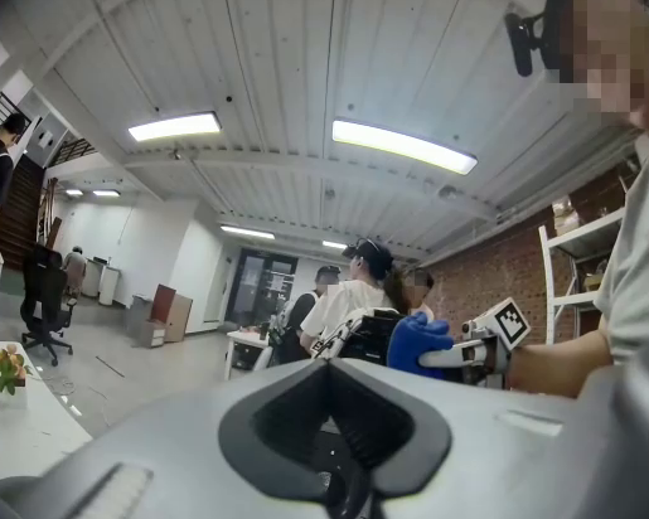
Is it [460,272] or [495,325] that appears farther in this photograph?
[460,272]

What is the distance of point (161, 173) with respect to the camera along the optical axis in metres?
2.624

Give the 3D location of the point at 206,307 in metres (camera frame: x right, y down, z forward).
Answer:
(-2.836, 1.141, 4.053)

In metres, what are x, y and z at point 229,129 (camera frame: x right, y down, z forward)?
(-1.079, -1.498, 1.820)

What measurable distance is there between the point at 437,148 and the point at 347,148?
0.995 meters

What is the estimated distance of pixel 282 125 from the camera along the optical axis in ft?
5.714

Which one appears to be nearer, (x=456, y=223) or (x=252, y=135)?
(x=252, y=135)

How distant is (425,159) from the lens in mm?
1369

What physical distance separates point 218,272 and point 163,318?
179.2cm

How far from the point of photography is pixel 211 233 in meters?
3.967

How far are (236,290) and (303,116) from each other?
3.878 m

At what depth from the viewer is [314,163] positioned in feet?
6.978

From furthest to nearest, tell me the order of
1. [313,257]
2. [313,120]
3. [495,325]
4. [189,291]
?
[313,257]
[189,291]
[313,120]
[495,325]

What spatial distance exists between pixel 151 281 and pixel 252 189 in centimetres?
256.5

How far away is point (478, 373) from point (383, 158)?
7.272 feet

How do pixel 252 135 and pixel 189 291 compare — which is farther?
pixel 189 291

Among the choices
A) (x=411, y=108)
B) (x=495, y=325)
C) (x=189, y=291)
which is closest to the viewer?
(x=495, y=325)

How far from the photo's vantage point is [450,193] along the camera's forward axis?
1.664m

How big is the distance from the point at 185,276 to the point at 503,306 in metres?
4.339

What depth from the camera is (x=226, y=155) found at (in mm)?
2123

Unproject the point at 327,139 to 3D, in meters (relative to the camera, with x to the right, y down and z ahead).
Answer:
(0.023, -1.289, 1.851)

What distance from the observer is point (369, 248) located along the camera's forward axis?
35.66 inches

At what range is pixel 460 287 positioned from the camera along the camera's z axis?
2.675 metres
